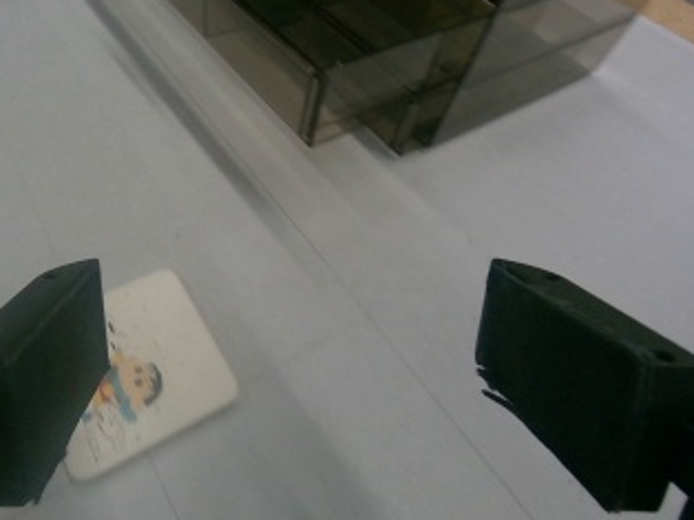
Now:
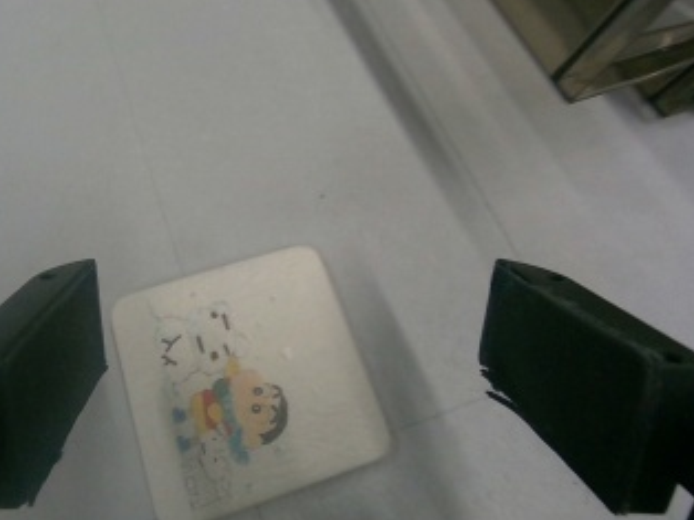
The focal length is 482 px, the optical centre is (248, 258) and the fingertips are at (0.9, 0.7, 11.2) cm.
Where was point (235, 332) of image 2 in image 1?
[118, 333]
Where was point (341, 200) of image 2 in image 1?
[191, 236]
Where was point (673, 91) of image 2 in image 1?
[399, 135]
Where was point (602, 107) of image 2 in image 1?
[361, 151]
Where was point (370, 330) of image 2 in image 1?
[219, 319]
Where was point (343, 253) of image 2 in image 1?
[195, 272]
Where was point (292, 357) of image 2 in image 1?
[162, 344]
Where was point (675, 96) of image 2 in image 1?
[401, 138]
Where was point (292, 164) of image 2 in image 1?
[152, 217]
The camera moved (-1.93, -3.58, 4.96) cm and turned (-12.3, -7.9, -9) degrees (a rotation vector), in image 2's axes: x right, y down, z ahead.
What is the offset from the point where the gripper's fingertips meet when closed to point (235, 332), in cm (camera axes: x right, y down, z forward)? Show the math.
Same point in image 1: (118, 333)
Lens distortion: small
Corrected for the turn = (118, 333) rotated by (12.3, 7.9, 9) degrees = (186, 213)
Parallax in y = 213 - 332 = -119 px
Pixels from centre = 213 - 258 = -45 px
Depth = (focal length × move down - pixels from centre × move ahead) / parallax = (482 × (-3.58) - (-45) × 4.96) / (-119) = (-1725.56 - (-223.2)) / (-119) = -1502.36 / (-119) = 12.6 cm
Right of the camera = (x - centre x) × depth / focal length = (235 - 248) × 12.6 / 482 = -0.3 cm
Down from the camera = (y - centre y) × depth / focal length = (332 - 258) × 12.6 / 482 = 1.9 cm
From the fingertips = (right, down, depth) - fingertips = (-0.3, 1.9, 12.6) - (0.9, 0.7, 11.2) = (-1.2, 1.2, 1.4) cm
Is that point where the fingertips would close? maybe
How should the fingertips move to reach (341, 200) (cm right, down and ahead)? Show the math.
Same point in image 1: (191, 236)
Lens distortion: small
Corrected for the turn = (191, 236) rotated by (12.3, 7.9, 9) degrees = (269, 127)
Parallax in y = 127 - 200 = -73 px
Pixels from centre = 127 - 258 = -131 px
Depth = (focal length × move down - pixels from centre × move ahead) / parallax = (482 × (-3.58) - (-131) × 4.96) / (-73) = (-1725.56 - (-649.76)) / (-73) = -1075.8 / (-73) = 14.7 cm
Right of the camera = (x - centre x) × depth / focal length = (341 - 248) × 14.7 / 482 = 2.8 cm
Down from the camera = (y - centre y) × depth / focal length = (200 - 258) × 14.7 / 482 = -1.8 cm
From the fingertips = (right, down, depth) - fingertips = (2.8, -1.8, 14.7) - (0.9, 0.7, 11.2) = (1.9, -2.5, 3.5) cm
Is that point where the fingertips would close? no
